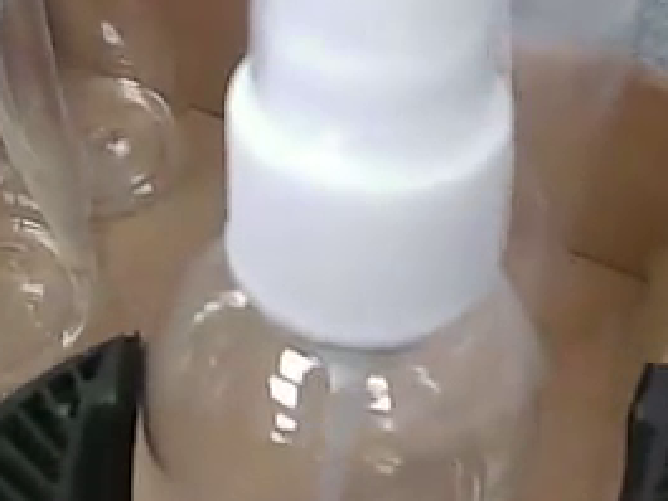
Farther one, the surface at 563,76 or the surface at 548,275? The surface at 548,275
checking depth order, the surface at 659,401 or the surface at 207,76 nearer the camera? The surface at 659,401
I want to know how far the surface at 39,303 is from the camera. Roughly 0.219 meters
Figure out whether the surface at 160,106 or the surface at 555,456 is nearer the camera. The surface at 555,456
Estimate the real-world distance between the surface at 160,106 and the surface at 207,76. Roughly 0.017 meters
